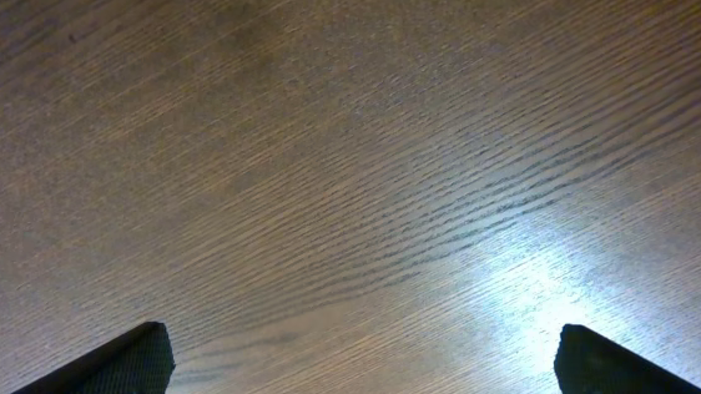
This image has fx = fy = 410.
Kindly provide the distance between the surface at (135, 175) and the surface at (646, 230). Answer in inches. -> 10.6 in.
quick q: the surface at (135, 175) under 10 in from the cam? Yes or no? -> Yes.
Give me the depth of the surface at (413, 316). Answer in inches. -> 8.9 in.
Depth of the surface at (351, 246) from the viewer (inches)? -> 8.3 in.
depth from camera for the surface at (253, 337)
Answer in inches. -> 8.8 in.
